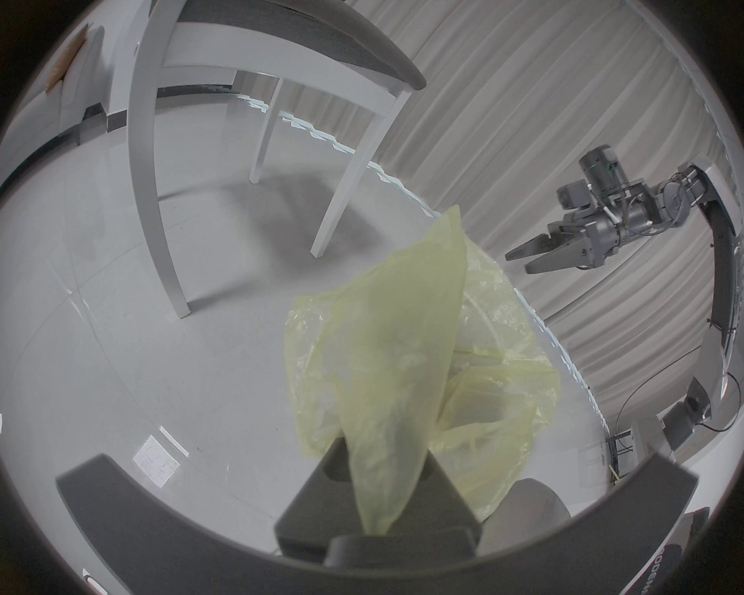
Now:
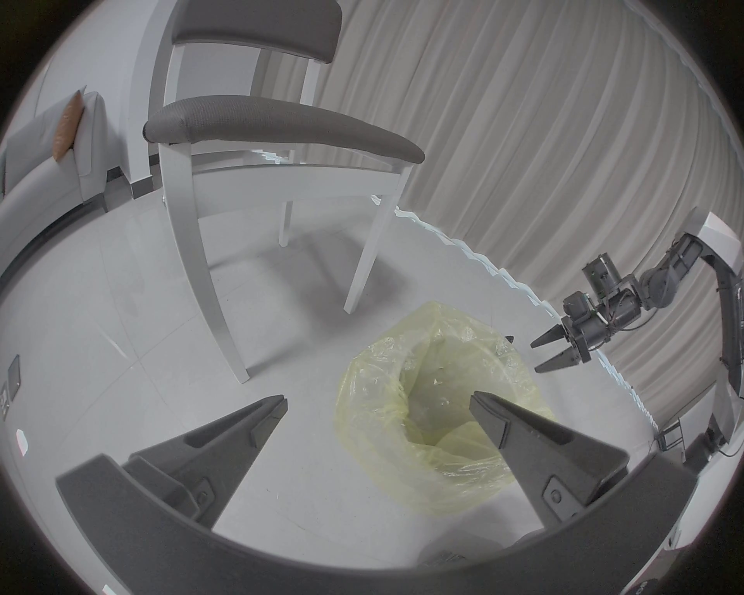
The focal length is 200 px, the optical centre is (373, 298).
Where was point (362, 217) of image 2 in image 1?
[343, 173]
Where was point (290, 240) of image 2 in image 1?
[262, 178]
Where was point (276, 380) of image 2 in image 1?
[221, 318]
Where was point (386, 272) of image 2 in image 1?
[362, 226]
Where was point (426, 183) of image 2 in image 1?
[416, 150]
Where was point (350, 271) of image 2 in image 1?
[323, 217]
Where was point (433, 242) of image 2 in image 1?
[414, 210]
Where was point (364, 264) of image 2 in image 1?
[340, 198]
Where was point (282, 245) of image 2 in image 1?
[252, 181]
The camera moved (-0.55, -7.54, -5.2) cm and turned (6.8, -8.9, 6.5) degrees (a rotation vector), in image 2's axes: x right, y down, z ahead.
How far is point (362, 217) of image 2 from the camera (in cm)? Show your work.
Same point in image 1: (343, 173)
Lens distortion: too large to triangulate
Estimated depth ≈ 108.5 cm
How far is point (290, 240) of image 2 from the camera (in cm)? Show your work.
Same point in image 1: (262, 178)
Lens distortion: too large to triangulate
Estimated depth ≈ 73.2 cm
